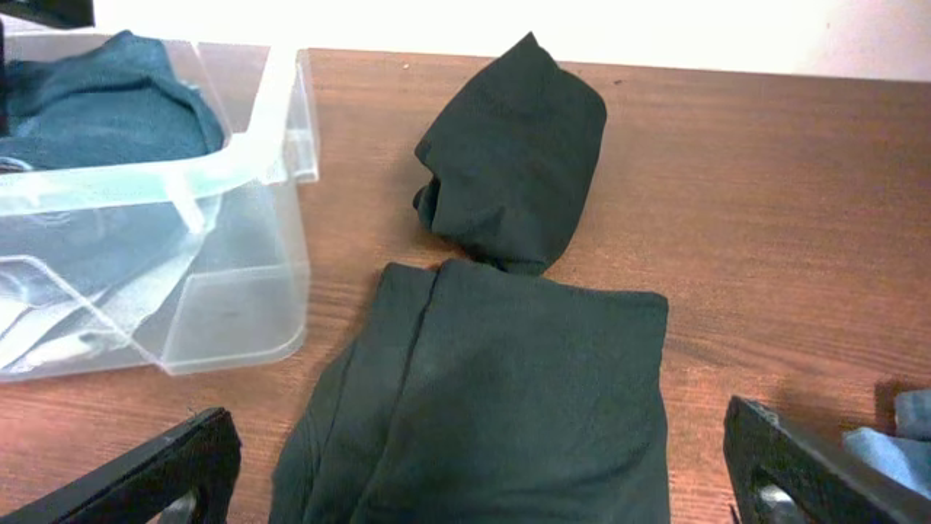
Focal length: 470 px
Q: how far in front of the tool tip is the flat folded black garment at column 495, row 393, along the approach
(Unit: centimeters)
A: 10.9
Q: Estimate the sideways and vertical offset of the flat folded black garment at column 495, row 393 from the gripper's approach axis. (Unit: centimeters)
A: 1.6 right / 8.2 down
